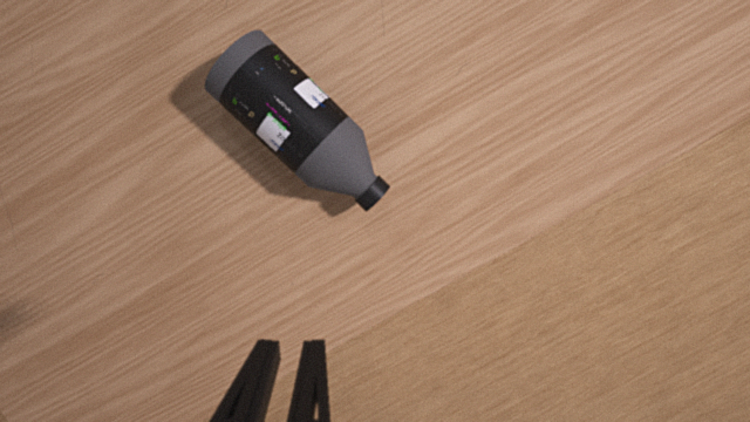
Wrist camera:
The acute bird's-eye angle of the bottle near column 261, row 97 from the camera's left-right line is 44°.
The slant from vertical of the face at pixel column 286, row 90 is 67°.
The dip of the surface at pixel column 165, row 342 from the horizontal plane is 0°.
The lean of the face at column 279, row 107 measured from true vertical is 90°.
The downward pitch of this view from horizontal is 81°.
